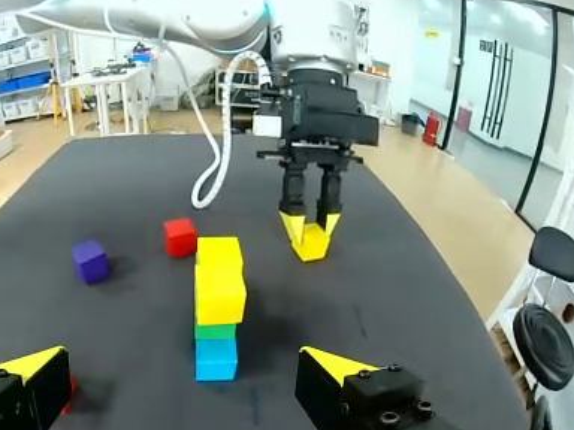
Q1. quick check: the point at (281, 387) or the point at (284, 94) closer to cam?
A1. the point at (281, 387)

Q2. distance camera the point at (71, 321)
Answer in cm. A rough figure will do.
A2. 23 centimeters

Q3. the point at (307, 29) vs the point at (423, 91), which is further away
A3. the point at (423, 91)

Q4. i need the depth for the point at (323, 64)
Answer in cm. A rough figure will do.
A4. 30 centimeters

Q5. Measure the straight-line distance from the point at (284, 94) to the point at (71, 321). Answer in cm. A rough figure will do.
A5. 31 centimeters

